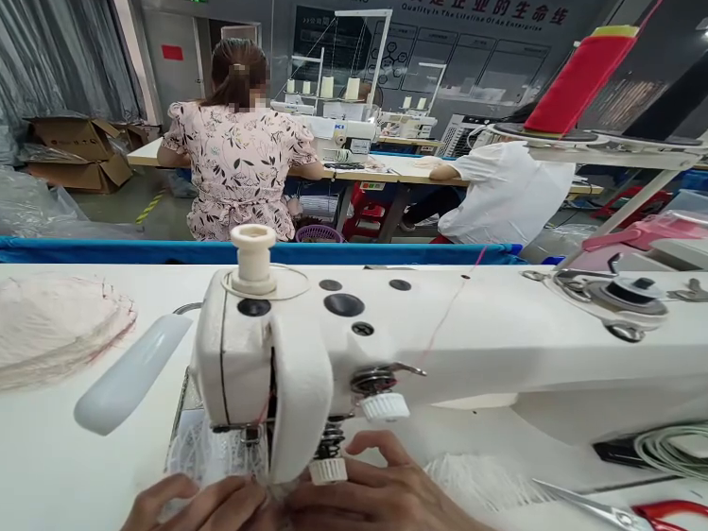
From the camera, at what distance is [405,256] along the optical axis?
69.2cm

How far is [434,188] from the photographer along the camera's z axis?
5.464 ft

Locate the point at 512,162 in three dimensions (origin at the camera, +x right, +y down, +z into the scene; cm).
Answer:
(54.7, -48.0, 118.9)

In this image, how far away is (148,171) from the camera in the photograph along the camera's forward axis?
8.963ft

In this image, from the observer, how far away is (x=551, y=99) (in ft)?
1.188

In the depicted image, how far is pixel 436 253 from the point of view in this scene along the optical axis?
727 millimetres

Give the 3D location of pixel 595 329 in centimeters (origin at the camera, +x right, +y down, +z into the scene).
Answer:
(10.7, 3.9, 15.1)

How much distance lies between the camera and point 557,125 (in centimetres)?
38.8

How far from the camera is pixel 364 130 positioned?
1.308m

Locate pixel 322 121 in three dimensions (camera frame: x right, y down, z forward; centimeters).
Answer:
(-13.6, -77.3, 124.0)

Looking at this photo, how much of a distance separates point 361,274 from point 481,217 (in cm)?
132.0

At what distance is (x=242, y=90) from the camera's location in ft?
2.527

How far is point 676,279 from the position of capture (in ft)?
0.710
